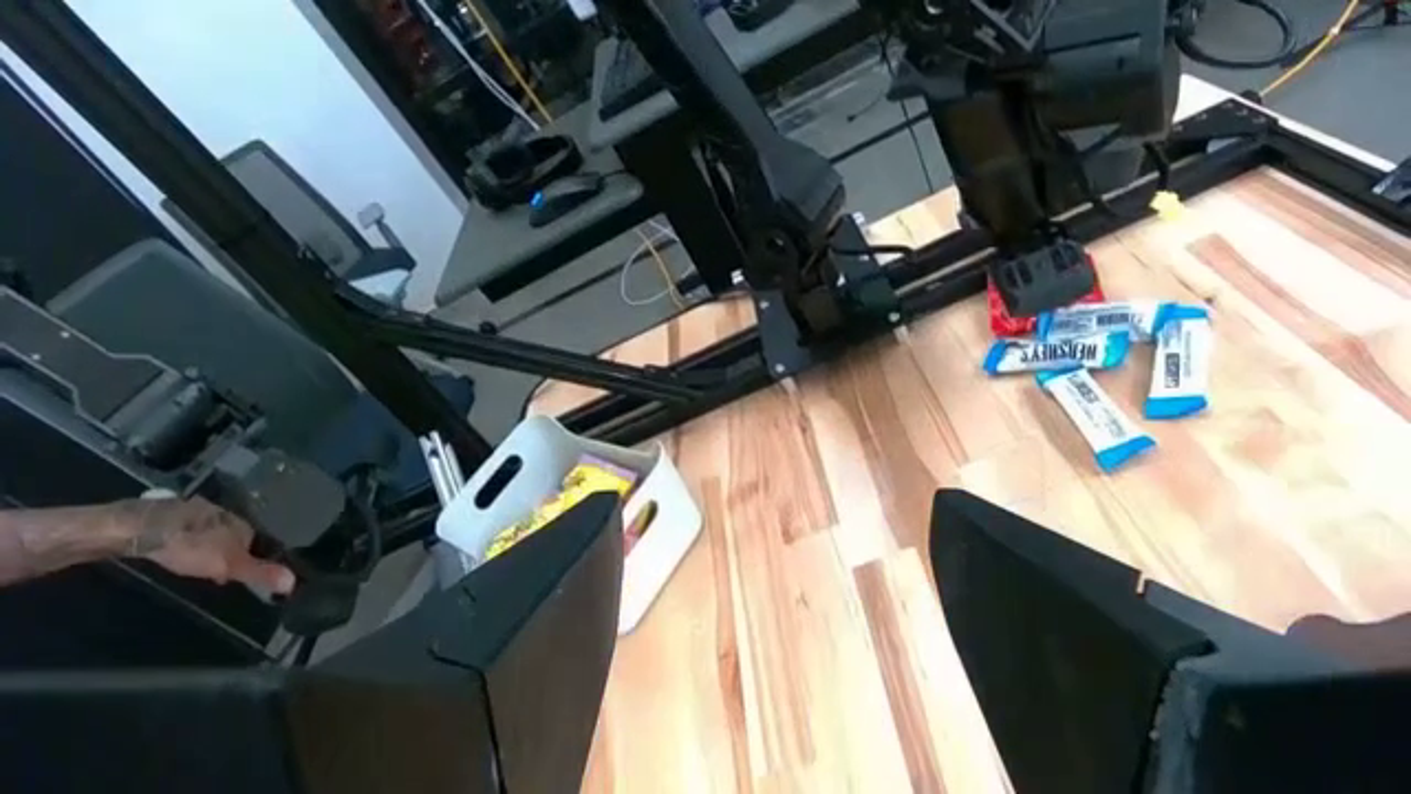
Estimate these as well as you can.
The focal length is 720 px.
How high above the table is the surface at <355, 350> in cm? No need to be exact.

20

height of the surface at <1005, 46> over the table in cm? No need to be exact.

23

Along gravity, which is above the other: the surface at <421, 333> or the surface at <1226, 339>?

surface at <421, 333>

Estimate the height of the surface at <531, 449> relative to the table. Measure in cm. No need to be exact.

6

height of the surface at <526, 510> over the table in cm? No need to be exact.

3

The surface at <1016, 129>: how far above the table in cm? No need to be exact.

18

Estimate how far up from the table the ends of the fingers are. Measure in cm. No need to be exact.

32

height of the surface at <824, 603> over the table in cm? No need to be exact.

0

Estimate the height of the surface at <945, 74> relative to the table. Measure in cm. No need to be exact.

22

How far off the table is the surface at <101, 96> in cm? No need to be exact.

43

